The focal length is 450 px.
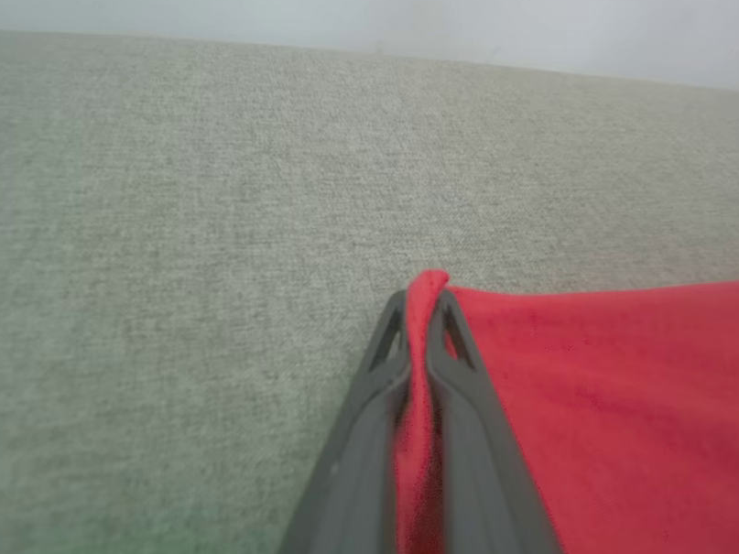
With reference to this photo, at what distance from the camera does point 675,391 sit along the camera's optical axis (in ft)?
0.332

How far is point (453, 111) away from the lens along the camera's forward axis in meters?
0.188

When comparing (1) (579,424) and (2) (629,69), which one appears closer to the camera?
(1) (579,424)

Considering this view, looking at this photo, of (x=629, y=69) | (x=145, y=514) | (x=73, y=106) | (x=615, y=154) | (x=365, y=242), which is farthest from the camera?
(x=629, y=69)

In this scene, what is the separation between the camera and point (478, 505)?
59 mm

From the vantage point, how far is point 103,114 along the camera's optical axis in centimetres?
14.5

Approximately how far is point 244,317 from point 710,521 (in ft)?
0.357

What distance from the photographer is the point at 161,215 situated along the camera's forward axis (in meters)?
0.119

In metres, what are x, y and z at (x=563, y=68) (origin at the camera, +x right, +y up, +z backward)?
(0.183, 0.198, -0.408)

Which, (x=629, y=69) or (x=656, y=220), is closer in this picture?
(x=656, y=220)

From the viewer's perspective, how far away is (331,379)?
3.78 inches

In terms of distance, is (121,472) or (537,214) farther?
(537,214)

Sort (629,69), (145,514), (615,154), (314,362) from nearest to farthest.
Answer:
(145,514), (314,362), (615,154), (629,69)

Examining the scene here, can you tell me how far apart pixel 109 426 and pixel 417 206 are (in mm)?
96

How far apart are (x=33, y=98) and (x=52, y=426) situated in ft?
0.374

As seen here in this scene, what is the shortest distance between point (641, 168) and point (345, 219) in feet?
0.462

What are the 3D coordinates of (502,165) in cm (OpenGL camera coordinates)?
(4.9, 4.2, -16.3)

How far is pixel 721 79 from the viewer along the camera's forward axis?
449mm

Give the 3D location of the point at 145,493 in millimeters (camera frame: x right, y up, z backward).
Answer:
(-38, -37, -78)

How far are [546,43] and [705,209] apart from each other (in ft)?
0.933

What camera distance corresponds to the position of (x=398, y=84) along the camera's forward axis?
19.7 cm

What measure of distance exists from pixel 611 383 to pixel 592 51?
0.411m

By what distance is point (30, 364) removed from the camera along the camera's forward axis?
0.089 m
